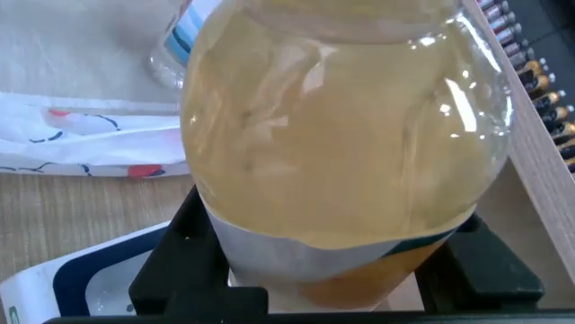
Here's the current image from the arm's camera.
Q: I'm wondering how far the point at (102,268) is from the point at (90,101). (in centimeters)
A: 16.0 centimeters
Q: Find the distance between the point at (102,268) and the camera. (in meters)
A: 0.167 meters
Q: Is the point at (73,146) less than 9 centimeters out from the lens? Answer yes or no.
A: No
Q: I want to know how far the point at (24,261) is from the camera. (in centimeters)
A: 18.7 centimeters
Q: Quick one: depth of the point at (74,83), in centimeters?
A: 25.1 centimeters
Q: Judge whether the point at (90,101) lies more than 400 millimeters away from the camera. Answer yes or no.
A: No
